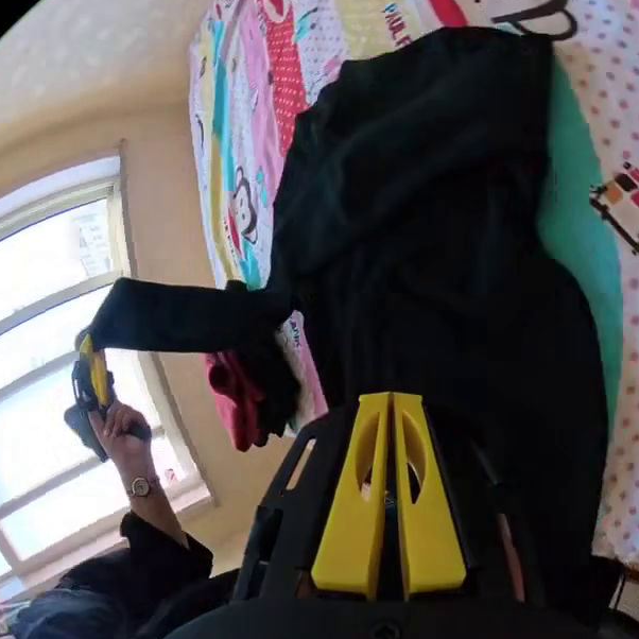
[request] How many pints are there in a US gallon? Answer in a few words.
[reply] Eight pints
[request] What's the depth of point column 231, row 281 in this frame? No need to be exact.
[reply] About 74cm.
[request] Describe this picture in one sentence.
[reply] A dark garment is spread out on a colorful patterned bed cover while a person holds one of its sleeves with a black and yellow hand-held gripper, and another yellow-jawed gripper is in the foreground.
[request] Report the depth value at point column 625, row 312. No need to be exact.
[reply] About 16cm.
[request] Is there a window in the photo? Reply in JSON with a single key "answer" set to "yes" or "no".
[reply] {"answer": "yes"}
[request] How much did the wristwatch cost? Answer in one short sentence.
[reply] I can't tell the watch's price from the photo.
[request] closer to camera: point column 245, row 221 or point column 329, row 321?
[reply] Point column 329, row 321.
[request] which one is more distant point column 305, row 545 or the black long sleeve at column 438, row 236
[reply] The black long sleeve at column 438, row 236.
